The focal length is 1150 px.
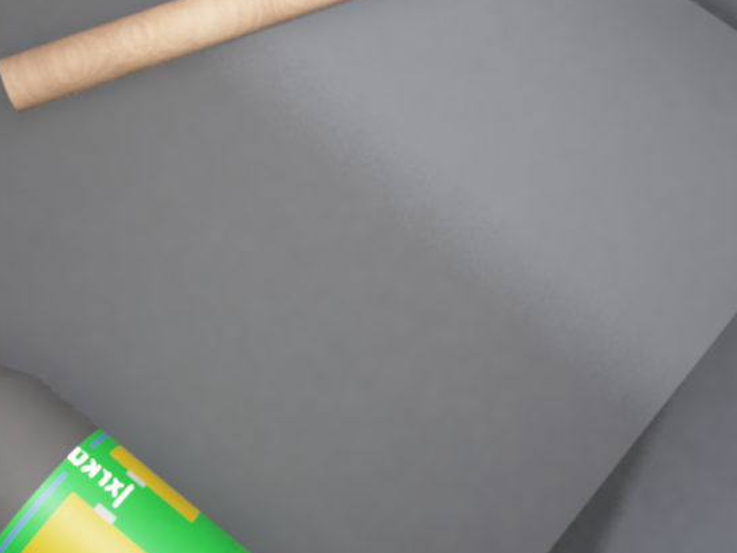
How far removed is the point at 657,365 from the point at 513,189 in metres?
0.105

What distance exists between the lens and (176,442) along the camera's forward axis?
20.47 inches

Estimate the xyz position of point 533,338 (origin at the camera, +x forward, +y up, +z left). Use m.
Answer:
(0.533, -0.029, -0.076)

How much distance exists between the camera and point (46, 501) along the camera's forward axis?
442 millimetres

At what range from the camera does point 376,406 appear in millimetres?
527

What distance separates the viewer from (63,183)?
0.525 meters

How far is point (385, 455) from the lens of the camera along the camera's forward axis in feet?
1.724

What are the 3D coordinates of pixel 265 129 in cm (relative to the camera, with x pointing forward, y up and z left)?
(53.3, 6.8, 4.8)

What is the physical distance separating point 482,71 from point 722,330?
0.164 meters

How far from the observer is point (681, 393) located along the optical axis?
52.4 cm

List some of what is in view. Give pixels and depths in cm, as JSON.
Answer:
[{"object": "bottle", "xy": [10, 465], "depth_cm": 44.2}]

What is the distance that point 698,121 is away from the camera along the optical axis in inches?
21.48

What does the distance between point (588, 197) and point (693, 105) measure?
0.220ft

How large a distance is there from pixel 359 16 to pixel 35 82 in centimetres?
15.2

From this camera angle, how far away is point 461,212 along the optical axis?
536 millimetres
